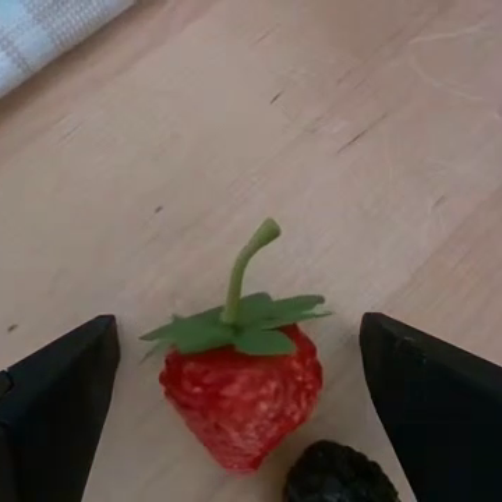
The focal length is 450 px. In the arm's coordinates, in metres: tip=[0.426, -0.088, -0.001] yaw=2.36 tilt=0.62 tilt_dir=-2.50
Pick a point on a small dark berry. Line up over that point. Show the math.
Small dark berry: pixel (342, 478)
Spot straight below the gripper: (227, 334)
Offset right in the picture ~ 0.022 m
Offset up in the picture ~ -0.030 m
Picture right, in the arm's axes = (cos(yaw), sin(yaw)) = (cos(2.36), sin(2.36)) = (-0.710, 0.704)
Picture up, in the arm's axes = (-sin(yaw), cos(yaw)) = (-0.704, -0.710)
Move = offset right * picture right + offset up * picture up = 0.022 * (-0.710, 0.704) + (-0.030) * (-0.704, -0.710) = (0.005, 0.037) m
New position = tip + move = (0.426, -0.088) + (0.005, 0.037) = (0.431, -0.051) m
Distance to move = sqrt(0.005**2 + 0.037**2) = 0.037 m
Lined up to begin with (within 0.02 m)? 0.037 >= 0.02, so no
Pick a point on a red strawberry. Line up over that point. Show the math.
Red strawberry: pixel (240, 398)
Spot straight below the gripper: (227, 334)
Offset right in the picture ~ -0.002 m
Offset up in the picture ~ -0.013 m
Picture right, in the arm's axes = (cos(yaw), sin(yaw)) = (cos(2.36), sin(2.36)) = (-0.710, 0.704)
Picture up, in the arm's axes = (-sin(yaw), cos(yaw)) = (-0.704, -0.710)
Move = offset right * picture right + offset up * picture up = -0.002 * (-0.710, 0.704) + (-0.013) * (-0.704, -0.710) = (0.011, 0.008) m
New position = tip + move = (0.426, -0.088) + (0.011, 0.008) = (0.437, -0.080) m
Distance to move = sqrt(0.011**2 + 0.008**2) = 0.014 m
Lined up to begin with (within 0.02 m)? 0.014 < 0.02, so yes
